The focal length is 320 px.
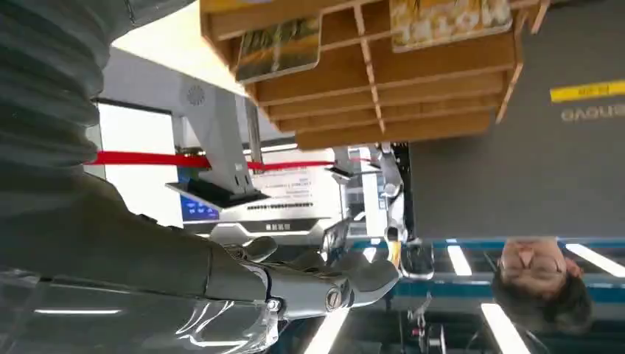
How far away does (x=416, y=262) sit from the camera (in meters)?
2.177

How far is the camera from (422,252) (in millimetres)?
2204

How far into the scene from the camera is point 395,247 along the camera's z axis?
6.788 feet

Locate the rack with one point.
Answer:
[413,88]
